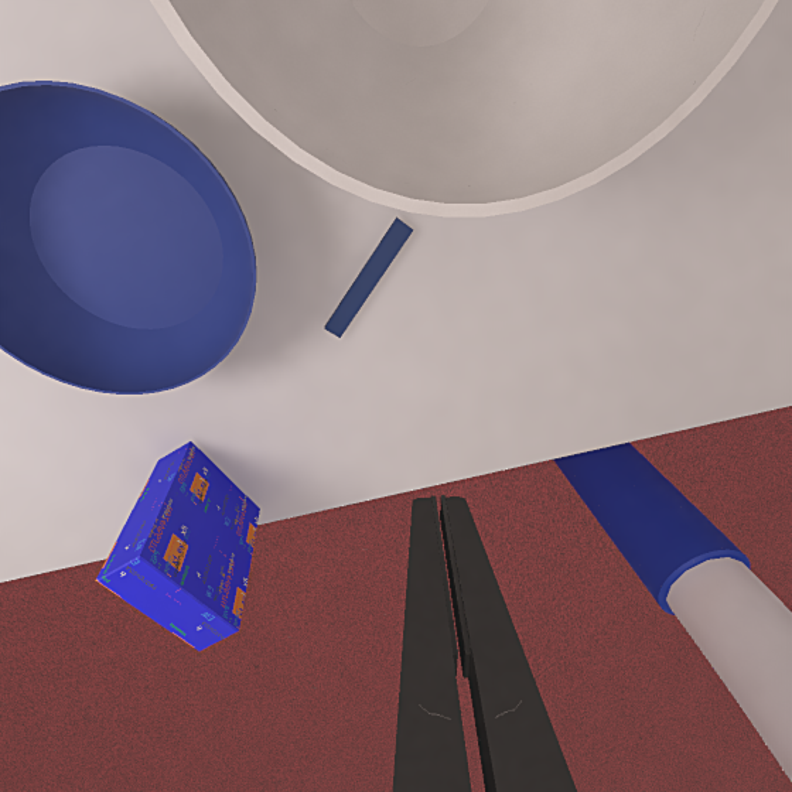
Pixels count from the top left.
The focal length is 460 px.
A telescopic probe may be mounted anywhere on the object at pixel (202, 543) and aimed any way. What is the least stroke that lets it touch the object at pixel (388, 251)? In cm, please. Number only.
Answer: 11.9
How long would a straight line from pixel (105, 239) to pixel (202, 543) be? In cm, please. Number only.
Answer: 17.2
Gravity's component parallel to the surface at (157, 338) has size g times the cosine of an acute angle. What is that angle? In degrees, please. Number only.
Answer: 45
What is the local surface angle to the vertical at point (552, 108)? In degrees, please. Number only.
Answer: 30
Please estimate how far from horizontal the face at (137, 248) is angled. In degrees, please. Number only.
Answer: 0
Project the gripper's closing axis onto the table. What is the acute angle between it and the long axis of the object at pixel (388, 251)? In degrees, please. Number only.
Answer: 53
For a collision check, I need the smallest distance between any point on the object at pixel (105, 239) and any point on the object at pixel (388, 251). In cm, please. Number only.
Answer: 5.1
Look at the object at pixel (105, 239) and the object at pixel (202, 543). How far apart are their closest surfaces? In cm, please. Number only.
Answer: 5.8
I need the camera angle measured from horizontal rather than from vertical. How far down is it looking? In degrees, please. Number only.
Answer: 60
